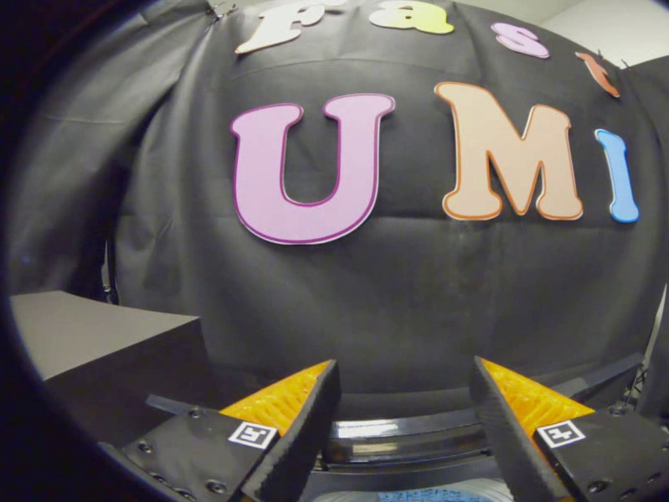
Operator: What's the camera's distance to pixel (362, 254)? Answer in mm.
Robot: 387
Operator: How far is pixel (281, 212) from where the picture was taken? Answer in mm.
Robot: 409
Operator: please estimate depth for pixel (268, 214)
Answer in mm.
Robot: 413
